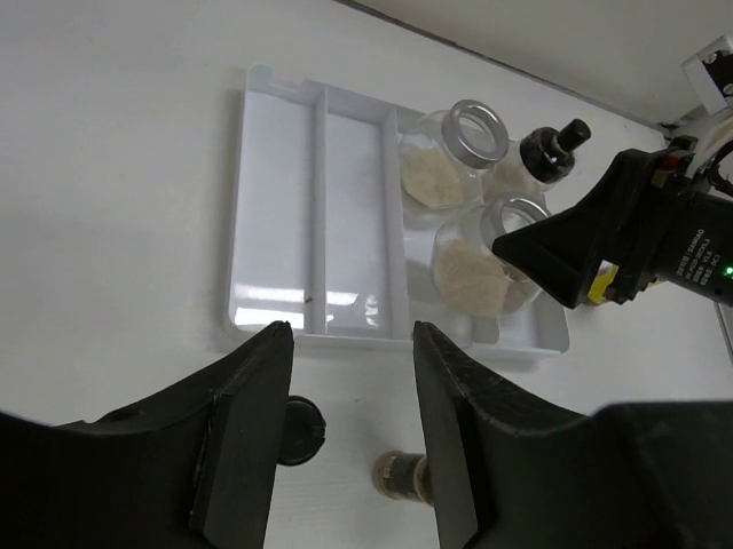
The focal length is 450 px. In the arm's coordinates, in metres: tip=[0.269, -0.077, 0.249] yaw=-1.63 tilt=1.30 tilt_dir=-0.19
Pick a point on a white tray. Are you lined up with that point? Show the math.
White tray: pixel (332, 252)
Spot straight below the gripper: (232, 406)
Gap right in the picture: about 0.079 m
Gap up in the picture: about 0.148 m
Picture right, in the arm's axes = (cos(yaw), sin(yaw)) = (cos(-1.63), sin(-1.63)) = (-0.059, -0.998)
Picture up, in the arm's axes = (-sin(yaw), cos(yaw)) = (0.998, -0.059)
Move = gap right * picture right + gap up * picture up = 0.079 * (-0.059, -0.998) + 0.148 * (0.998, -0.059) = (0.143, -0.088) m
Goal = tip + move = (0.269, -0.077) + (0.143, -0.088) = (0.412, -0.165) m
Distance to move = sqrt(0.143^2 + (-0.088)^2) = 0.168 m
Lined up (within 0.02 m)? 0.168 >= 0.02, so no
